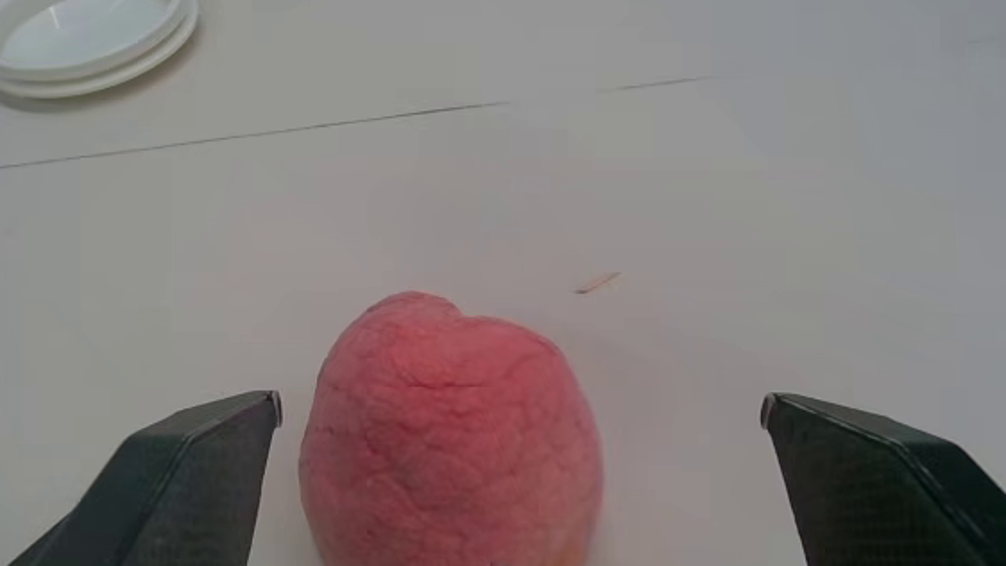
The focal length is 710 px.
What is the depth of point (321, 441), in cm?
12.8
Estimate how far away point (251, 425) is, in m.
0.087
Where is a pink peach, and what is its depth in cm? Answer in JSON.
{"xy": [451, 468], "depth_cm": 11.8}
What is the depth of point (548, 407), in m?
0.127
